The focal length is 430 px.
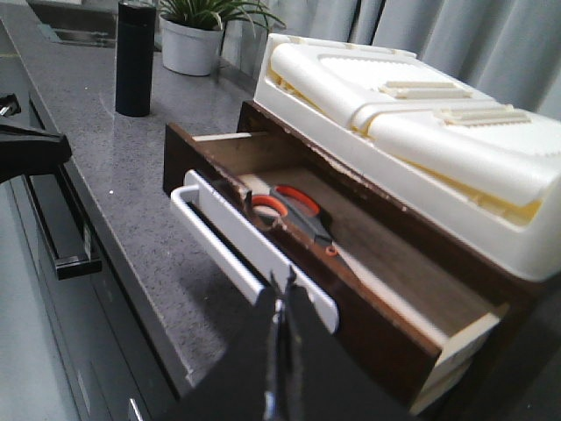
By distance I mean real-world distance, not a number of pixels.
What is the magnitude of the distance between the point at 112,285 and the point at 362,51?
0.480 m

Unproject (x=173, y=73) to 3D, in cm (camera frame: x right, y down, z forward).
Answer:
(-31.6, -36.9, 124.2)

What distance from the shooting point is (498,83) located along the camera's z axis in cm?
79.6

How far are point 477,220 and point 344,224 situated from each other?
6.77 inches

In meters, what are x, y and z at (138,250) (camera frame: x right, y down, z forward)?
(-0.182, 0.061, 0.541)

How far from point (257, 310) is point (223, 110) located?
1.004 metres

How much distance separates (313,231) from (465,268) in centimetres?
14.7

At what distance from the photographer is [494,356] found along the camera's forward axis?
28.1cm

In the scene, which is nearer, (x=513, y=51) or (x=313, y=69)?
(x=313, y=69)

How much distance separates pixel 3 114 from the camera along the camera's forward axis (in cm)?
36.6

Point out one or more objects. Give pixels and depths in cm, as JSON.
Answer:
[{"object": "black bottle", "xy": [136, 57], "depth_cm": 83.6}, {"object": "drawer", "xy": [377, 264], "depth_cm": 40.3}, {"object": "white foam tray", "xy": [412, 123], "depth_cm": 33.7}, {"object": "scissors", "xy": [294, 210], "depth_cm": 43.5}, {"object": "potted plant", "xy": [195, 36], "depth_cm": 118.3}, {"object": "white bar handle", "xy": [227, 260], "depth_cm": 30.0}]

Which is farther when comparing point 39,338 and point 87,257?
point 39,338

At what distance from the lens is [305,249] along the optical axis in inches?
11.15

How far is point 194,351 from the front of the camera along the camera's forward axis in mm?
427

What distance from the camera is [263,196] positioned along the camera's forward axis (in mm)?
443

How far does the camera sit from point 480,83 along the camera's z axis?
812 millimetres

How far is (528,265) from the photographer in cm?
26.9
